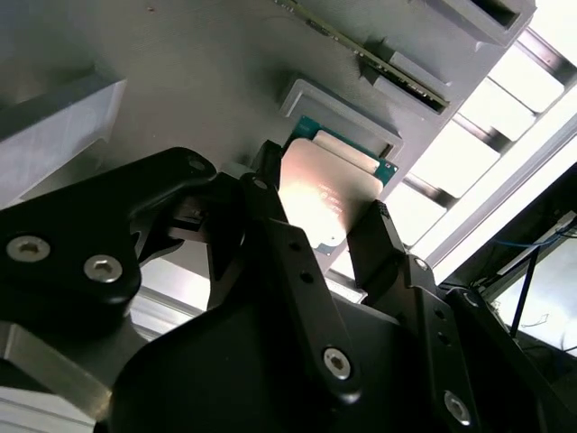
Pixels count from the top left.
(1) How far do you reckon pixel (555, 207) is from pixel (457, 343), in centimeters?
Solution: about 118.9 centimeters
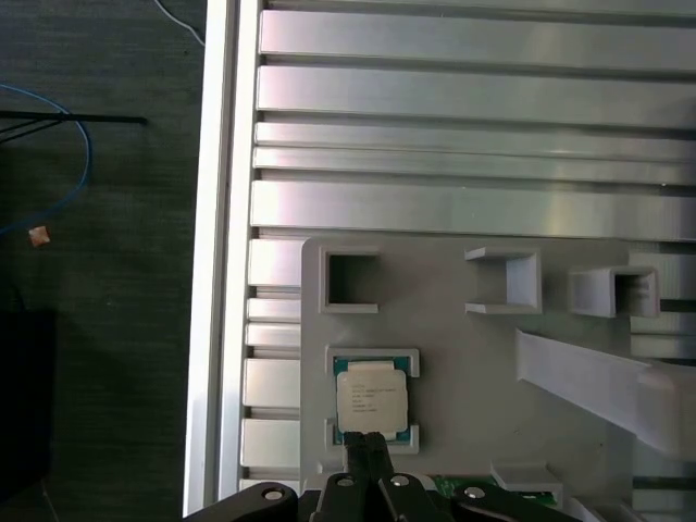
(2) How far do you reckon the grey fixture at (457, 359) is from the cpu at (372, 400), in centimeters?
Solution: about 6.2 centimeters
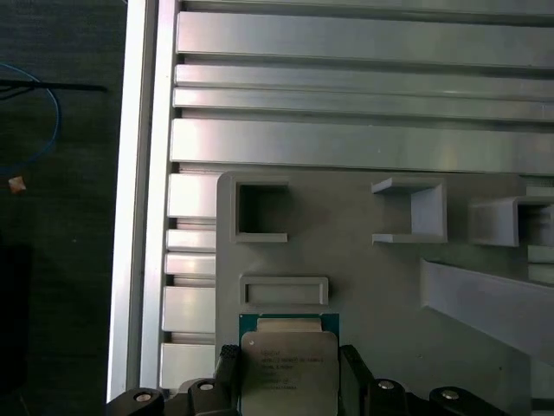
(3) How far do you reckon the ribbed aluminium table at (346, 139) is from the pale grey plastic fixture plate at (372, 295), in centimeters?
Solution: about 11.1 centimeters
